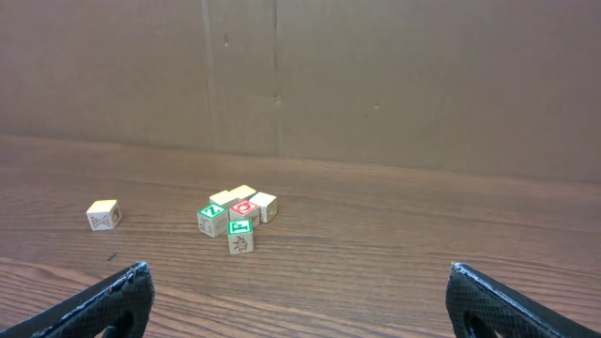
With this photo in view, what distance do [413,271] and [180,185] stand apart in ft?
1.314

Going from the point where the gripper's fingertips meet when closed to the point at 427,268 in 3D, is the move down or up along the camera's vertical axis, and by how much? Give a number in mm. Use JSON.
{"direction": "down", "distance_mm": 84}

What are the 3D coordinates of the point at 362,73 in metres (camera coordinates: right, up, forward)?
(0.118, 0.172, 0.558)

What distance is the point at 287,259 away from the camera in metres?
0.371

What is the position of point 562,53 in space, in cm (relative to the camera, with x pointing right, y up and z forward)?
(42.2, 18.3, 48.1)

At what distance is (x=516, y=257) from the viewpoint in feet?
1.229

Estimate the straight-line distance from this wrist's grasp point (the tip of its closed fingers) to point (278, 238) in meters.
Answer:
0.321

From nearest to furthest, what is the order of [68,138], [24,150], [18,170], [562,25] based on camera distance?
[562,25] → [18,170] → [24,150] → [68,138]

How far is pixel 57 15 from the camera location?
2.114ft

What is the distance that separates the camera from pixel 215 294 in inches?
12.71

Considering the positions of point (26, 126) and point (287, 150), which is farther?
point (26, 126)

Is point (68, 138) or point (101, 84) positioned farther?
point (68, 138)

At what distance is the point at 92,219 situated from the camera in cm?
41.4

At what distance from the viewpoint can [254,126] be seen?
0.644m

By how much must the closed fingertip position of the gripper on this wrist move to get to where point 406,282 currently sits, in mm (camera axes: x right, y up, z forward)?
(121, -93, 244)

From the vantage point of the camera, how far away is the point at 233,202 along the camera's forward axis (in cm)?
43.8

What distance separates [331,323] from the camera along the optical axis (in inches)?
11.47

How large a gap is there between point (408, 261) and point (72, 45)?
79.4cm

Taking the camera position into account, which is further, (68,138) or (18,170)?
(68,138)

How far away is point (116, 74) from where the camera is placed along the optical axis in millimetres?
666

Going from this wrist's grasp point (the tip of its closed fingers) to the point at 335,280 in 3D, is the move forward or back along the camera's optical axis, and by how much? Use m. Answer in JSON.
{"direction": "forward", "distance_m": 0.246}

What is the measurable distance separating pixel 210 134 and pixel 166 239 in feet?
1.046

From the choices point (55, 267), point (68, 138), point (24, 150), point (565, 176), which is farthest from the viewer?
point (68, 138)

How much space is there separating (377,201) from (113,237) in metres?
0.390

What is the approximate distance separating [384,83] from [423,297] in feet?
1.236

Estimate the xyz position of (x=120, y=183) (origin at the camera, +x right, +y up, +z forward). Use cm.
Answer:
(-31.9, -2.9, 54.6)

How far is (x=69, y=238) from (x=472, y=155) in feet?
2.196
